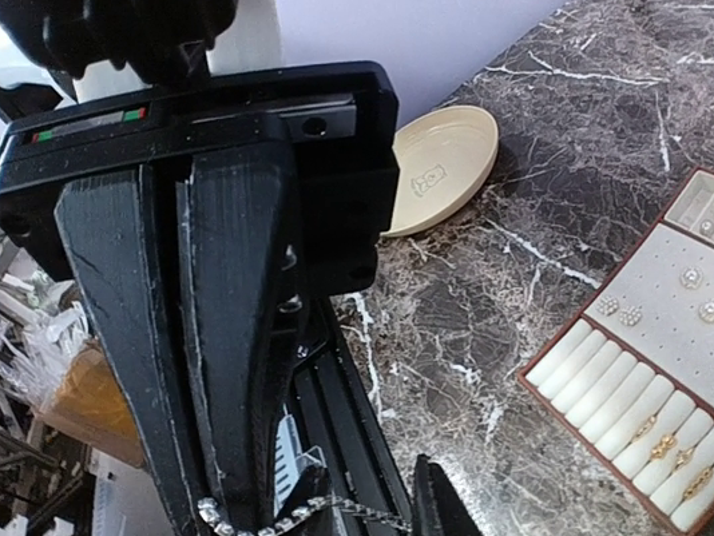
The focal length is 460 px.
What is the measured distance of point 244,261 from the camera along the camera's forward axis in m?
0.078

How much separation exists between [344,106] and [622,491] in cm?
25.5

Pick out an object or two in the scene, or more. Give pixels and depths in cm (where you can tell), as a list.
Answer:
- chain (270,532)
- tray (584,370): 25.5 cm

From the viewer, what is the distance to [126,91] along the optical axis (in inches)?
3.75

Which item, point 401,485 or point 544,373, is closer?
point 544,373

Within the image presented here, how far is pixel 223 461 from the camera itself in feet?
0.234

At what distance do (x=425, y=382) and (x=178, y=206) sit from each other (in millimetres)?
308

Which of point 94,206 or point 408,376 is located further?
point 408,376

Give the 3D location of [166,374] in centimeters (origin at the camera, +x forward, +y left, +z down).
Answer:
(7.3, 3.3, 1.8)

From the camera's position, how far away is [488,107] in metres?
0.535

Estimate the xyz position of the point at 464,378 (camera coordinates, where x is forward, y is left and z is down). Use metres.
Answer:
(0.336, -0.081, 0.085)

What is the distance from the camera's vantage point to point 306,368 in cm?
45.5

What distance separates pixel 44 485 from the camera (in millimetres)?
2449

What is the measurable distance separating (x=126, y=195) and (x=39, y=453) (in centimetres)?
356.1

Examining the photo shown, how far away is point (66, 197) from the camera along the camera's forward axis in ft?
0.253

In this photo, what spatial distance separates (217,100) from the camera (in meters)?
0.096

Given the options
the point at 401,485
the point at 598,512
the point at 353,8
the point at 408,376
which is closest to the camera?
the point at 598,512

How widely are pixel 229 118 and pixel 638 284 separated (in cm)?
27.4
